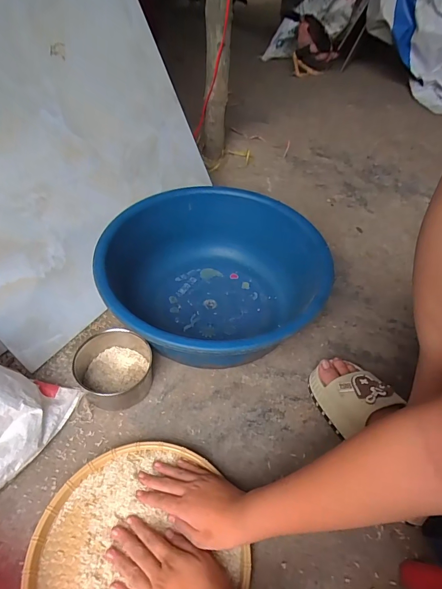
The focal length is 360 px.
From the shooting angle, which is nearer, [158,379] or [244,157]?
[158,379]

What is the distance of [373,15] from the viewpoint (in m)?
1.759

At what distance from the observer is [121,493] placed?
48.1 cm

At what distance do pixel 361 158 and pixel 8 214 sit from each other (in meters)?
1.070

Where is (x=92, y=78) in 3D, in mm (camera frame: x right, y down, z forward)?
(-233, -391, 661)

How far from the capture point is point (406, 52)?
1630 millimetres

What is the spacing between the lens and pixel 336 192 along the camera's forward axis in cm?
105.8

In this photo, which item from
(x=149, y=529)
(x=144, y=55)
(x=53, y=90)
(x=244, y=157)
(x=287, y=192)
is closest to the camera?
(x=149, y=529)

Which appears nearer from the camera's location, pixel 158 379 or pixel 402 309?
pixel 158 379

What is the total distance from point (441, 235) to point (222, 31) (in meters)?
0.861

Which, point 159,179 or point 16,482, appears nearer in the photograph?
point 16,482

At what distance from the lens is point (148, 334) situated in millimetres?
506

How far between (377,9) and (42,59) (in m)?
1.798

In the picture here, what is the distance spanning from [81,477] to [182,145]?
0.677m

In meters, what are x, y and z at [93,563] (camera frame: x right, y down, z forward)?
(-0.159, 0.336, 0.432)

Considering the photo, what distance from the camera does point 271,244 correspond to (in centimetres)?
76.5

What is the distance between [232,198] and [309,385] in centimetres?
40.5

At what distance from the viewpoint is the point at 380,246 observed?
89.6cm

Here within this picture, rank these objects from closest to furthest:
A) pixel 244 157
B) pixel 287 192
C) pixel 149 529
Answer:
pixel 149 529 < pixel 287 192 < pixel 244 157

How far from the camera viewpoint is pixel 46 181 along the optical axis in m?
0.605

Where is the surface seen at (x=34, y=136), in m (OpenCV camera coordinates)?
(-0.305, -0.259, 0.592)

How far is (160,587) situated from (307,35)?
2.035 m

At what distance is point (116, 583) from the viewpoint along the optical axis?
0.416 metres
